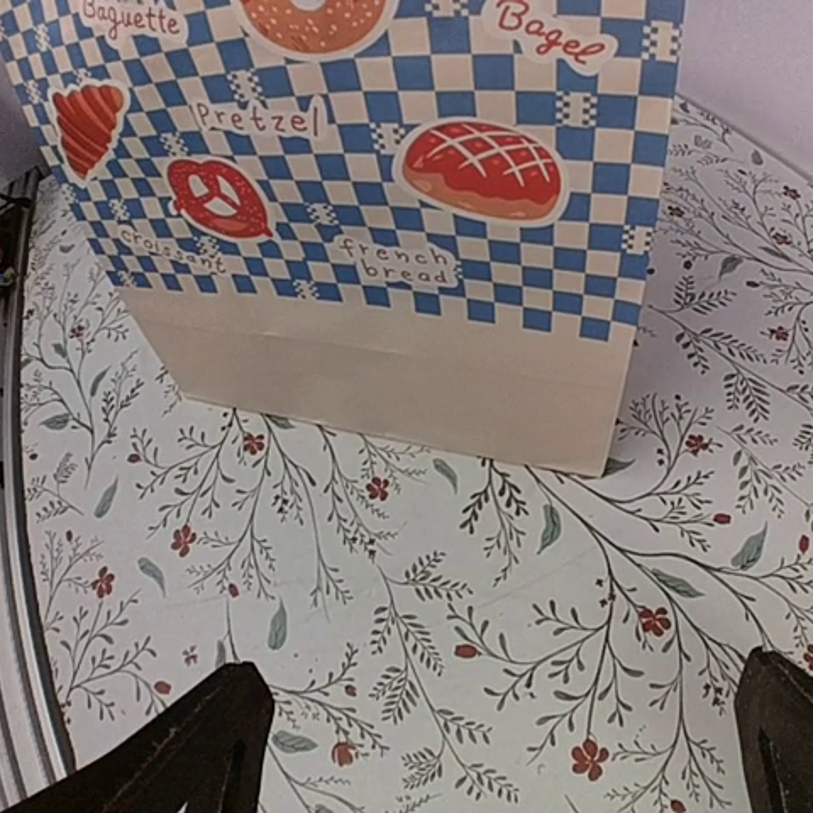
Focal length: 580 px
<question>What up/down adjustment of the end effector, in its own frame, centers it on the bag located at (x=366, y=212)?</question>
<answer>Up: 0.065 m.</answer>
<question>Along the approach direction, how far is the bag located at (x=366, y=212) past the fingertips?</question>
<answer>0.147 m.</answer>
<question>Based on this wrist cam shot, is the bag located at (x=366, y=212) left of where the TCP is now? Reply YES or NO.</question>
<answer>YES.</answer>
